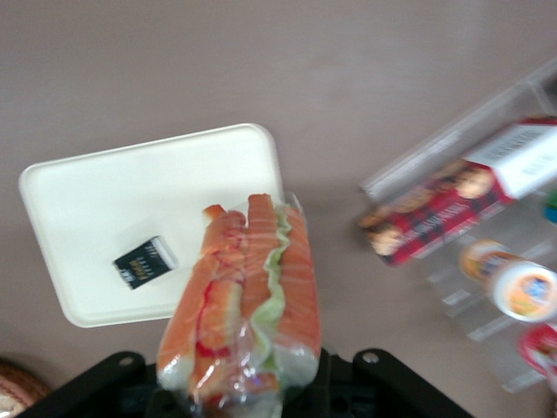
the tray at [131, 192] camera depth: 48.9 cm
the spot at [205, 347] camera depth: 8.4 cm
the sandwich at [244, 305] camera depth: 9.5 cm
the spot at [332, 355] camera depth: 10.6 cm
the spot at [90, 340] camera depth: 55.4 cm
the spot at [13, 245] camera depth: 52.7 cm
